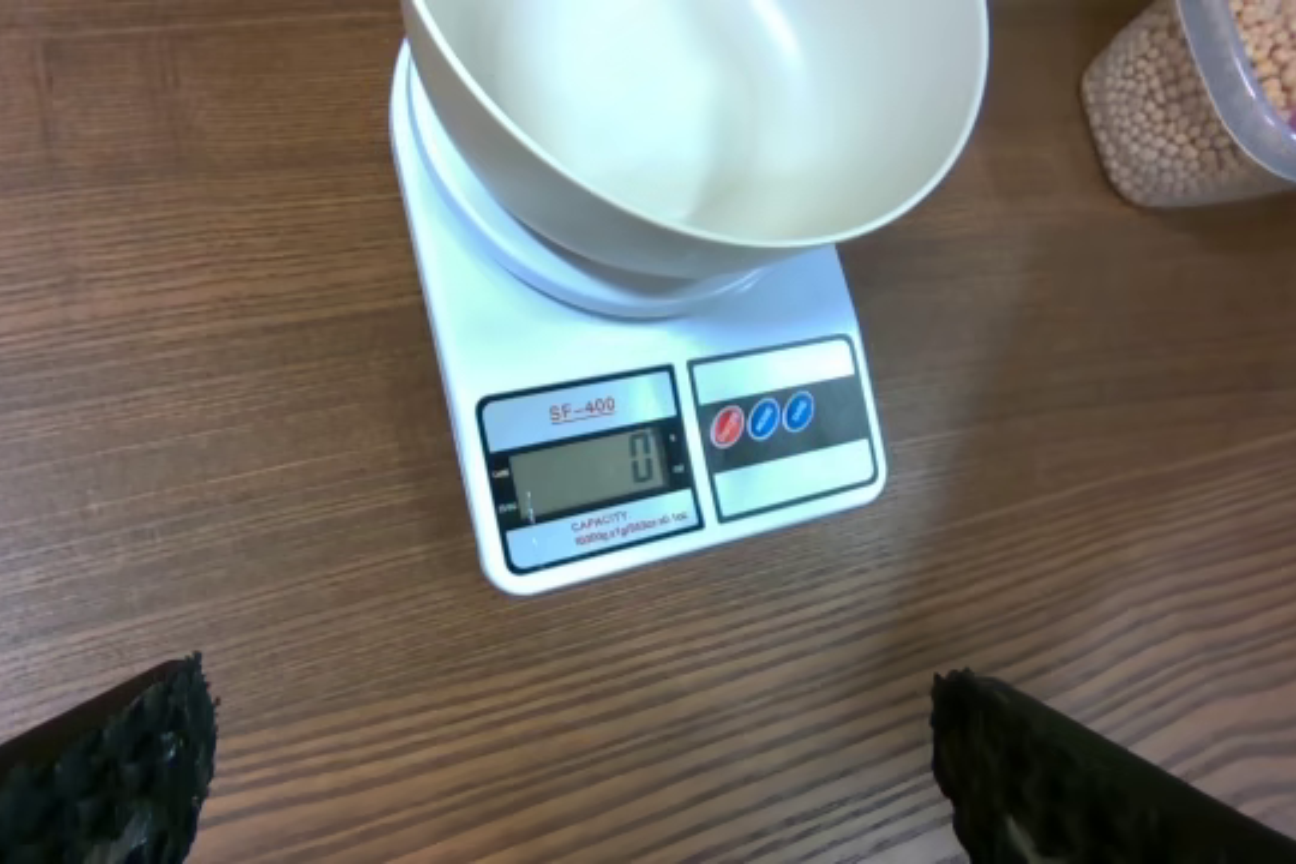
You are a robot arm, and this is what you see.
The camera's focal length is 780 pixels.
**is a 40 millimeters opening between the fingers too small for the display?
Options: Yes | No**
No

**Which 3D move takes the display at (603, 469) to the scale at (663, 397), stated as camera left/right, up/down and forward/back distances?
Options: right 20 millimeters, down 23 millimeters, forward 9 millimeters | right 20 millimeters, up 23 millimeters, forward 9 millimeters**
right 20 millimeters, up 23 millimeters, forward 9 millimeters

